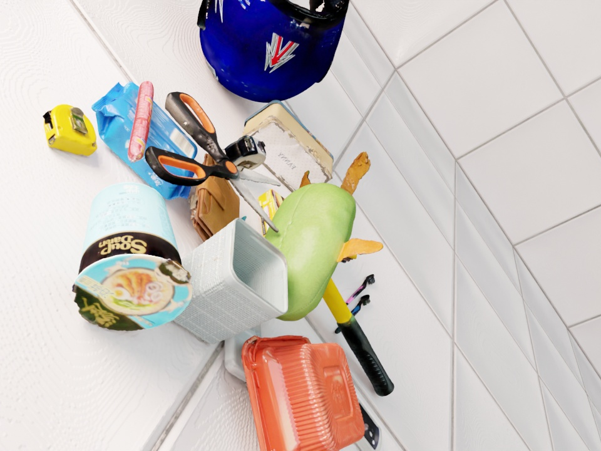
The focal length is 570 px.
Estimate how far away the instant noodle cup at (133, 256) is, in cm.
56.5
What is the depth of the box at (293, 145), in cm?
101.0
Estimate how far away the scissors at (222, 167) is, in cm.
71.9
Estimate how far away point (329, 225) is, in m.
0.972
